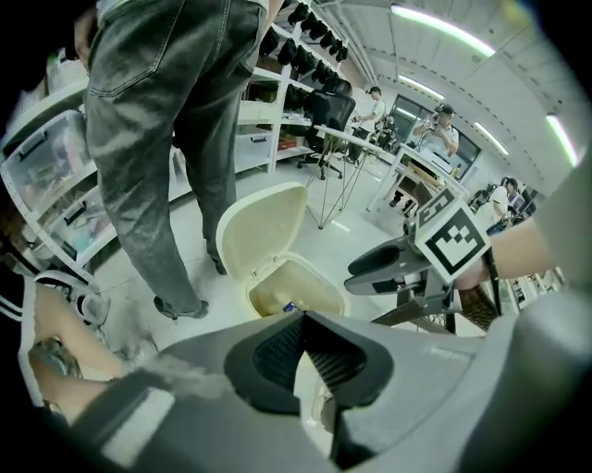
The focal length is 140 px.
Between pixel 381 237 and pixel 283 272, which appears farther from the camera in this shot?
pixel 381 237

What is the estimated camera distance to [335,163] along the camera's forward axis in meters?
2.29

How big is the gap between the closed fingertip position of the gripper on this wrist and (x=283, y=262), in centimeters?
29.0

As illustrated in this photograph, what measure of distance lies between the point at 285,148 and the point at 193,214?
1.44 m

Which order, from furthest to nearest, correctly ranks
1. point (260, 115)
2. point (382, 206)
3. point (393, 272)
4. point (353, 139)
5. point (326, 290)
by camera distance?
1. point (382, 206)
2. point (260, 115)
3. point (353, 139)
4. point (326, 290)
5. point (393, 272)

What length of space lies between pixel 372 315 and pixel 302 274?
64.5 centimetres

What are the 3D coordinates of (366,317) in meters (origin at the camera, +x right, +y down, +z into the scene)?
(0.398, 0.450, 0.727)

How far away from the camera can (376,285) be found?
0.17m

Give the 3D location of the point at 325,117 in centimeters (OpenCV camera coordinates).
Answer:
(27.6, -135.4, 121.6)

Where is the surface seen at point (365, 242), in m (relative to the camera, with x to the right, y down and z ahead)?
(0.562, 0.006, 1.127)

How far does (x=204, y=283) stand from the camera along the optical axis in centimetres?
66.1

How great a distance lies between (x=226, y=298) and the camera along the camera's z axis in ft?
2.11

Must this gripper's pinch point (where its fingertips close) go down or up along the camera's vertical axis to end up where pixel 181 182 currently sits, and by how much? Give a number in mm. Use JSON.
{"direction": "up", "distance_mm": 474}

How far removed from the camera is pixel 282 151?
1635mm

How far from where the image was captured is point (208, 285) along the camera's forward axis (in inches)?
26.00

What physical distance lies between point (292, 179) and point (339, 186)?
0.62 m

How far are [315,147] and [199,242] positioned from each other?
63.68 inches

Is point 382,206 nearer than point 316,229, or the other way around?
point 316,229

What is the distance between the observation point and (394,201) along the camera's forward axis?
175.6cm

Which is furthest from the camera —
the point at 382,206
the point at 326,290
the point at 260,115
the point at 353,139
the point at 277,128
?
the point at 382,206

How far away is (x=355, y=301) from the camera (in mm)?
779

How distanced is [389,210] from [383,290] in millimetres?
1909

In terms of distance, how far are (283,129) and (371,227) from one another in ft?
6.22

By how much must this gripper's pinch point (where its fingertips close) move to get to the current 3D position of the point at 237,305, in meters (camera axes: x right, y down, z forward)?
(-0.323, 0.268, 0.528)

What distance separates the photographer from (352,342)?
6.1 centimetres

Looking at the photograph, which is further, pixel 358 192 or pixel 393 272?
pixel 358 192

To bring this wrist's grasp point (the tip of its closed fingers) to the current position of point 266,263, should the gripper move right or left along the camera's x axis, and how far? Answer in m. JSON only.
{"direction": "left", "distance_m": 0.095}
